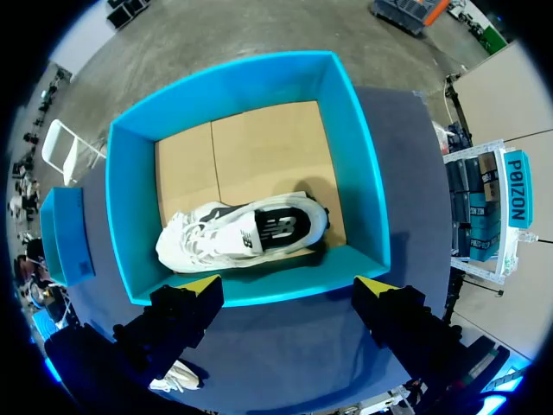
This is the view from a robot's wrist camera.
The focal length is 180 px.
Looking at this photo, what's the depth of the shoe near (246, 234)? 21.9 cm.
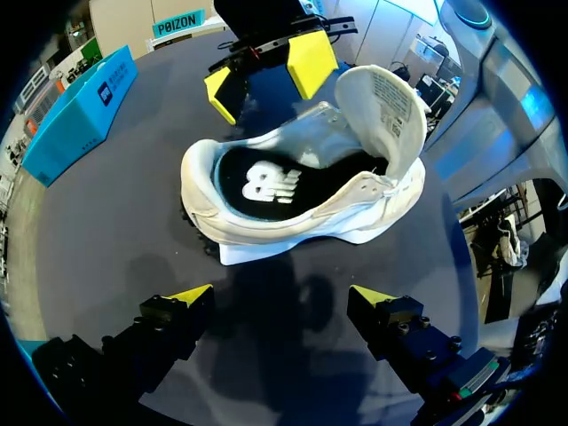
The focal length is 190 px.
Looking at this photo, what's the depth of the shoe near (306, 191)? 16.0 cm.
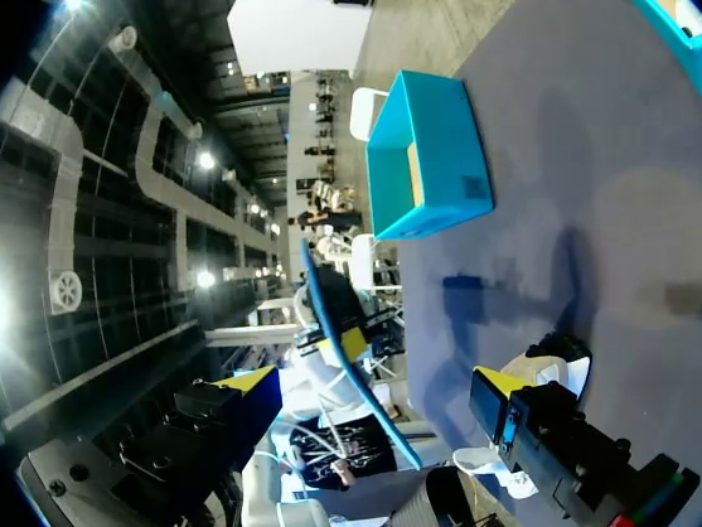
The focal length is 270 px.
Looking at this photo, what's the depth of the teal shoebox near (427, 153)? 40.1 cm.
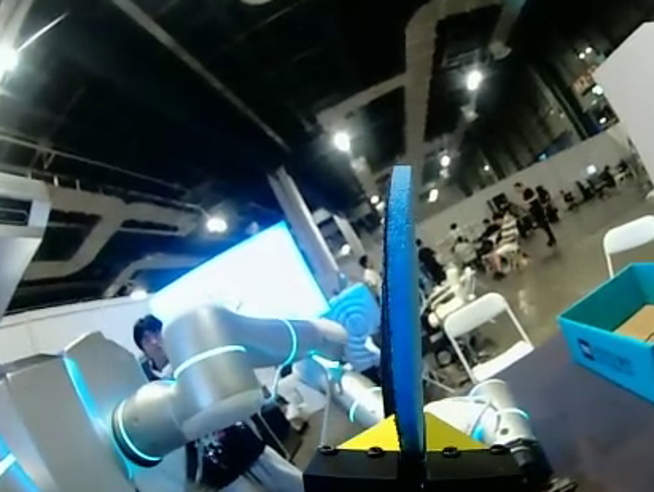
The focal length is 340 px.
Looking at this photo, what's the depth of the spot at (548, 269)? 429.5 cm.
